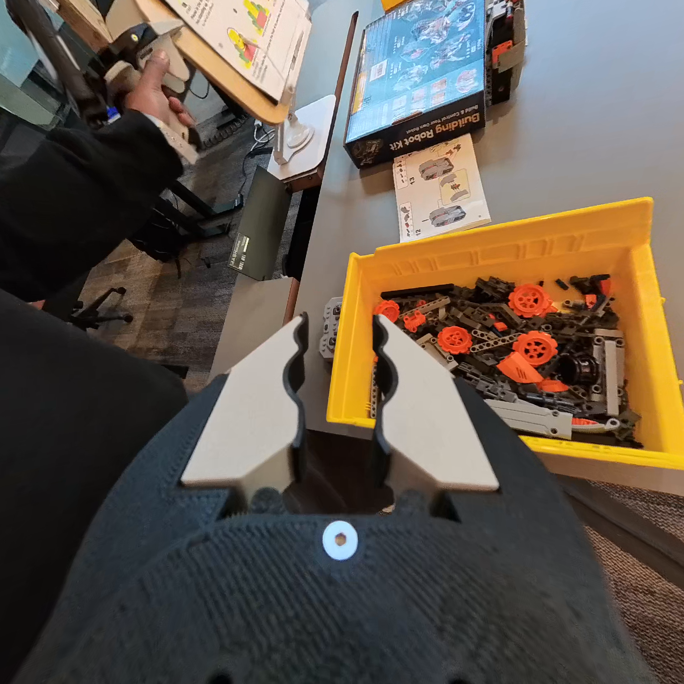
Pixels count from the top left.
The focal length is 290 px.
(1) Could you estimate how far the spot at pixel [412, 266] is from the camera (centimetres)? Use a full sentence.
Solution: Measured from the camera, the spot at pixel [412, 266] is 36.6cm away.
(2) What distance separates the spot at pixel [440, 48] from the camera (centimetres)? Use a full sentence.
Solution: The estimated depth of the spot at pixel [440, 48] from the camera is 47.2cm.
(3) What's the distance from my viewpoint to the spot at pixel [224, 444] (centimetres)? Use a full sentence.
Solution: From where the picture was taken, the spot at pixel [224, 444] is about 7.1cm away.
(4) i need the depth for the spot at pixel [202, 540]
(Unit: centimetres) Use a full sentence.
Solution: The spot at pixel [202, 540] lies at roughly 5.0cm from the camera.
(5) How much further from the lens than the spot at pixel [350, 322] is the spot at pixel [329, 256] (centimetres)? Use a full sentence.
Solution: Compared with the spot at pixel [350, 322], the spot at pixel [329, 256] is farther from the lens by 17.3cm.
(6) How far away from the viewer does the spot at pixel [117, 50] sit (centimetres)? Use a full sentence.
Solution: The estimated depth of the spot at pixel [117, 50] from the camera is 33.8cm.
